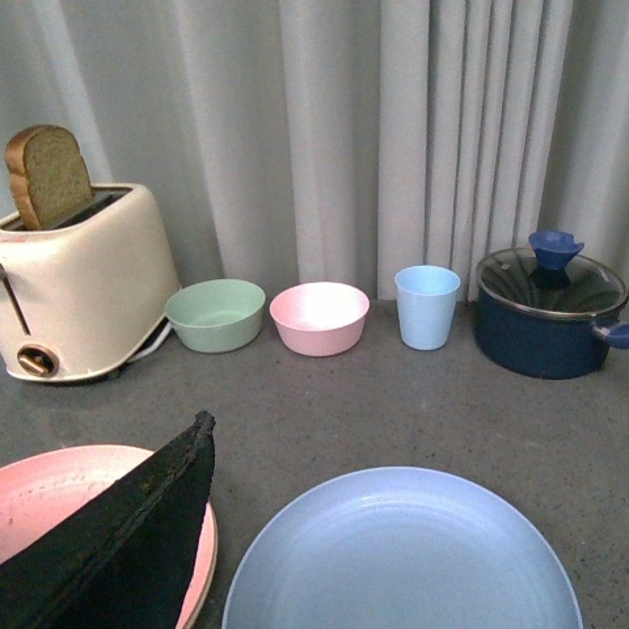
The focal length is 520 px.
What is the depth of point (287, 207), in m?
0.677
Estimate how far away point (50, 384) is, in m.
0.555
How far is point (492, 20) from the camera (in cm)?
54.0
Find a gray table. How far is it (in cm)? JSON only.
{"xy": [489, 419], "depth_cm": 51.6}
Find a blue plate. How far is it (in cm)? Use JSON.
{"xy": [404, 557], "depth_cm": 38.1}
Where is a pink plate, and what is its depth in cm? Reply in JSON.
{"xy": [30, 498], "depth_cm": 40.5}
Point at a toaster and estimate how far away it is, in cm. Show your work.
Position in the image: (71, 281)
Opposite edges: (54, 229), (104, 374)
Size in the image = sqrt((104 - 54)**2 + (374 - 229)**2) = 153 px
Actual size ~ 15.3 cm
Distance = focal length * actual size / size in the image = 520 * 15.3 / 153 = 52.0 cm
